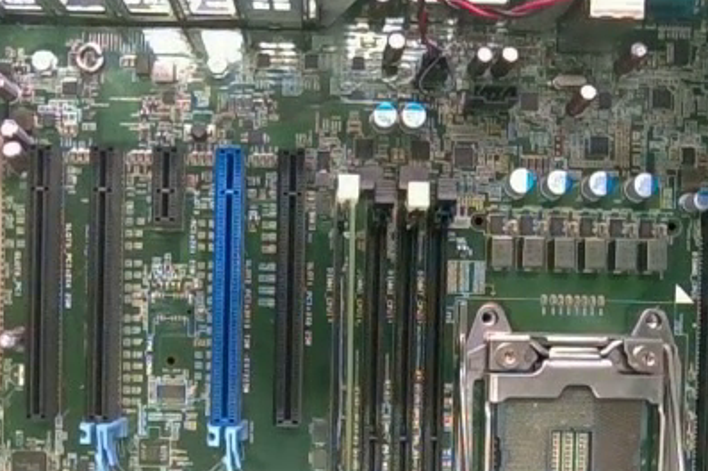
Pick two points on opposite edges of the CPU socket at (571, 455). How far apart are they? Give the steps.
True size ≈ 7.7 cm
Edges: (459, 453), (684, 458)
Apparent size = √((684 - 459)² + (458 - 453)²) = 225 px
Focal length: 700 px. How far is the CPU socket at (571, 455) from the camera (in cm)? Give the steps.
Distance = focal length × true size / apparent size = 700 × 7.7 / 225 = 24.0 cm
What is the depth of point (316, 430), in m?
0.238
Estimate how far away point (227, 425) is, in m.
0.226
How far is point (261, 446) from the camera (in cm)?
23.8
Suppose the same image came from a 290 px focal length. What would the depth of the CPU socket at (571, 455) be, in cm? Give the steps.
Distance = focal length × true size / apparent size = 290 × 7.7 / 225 = 9.9 cm
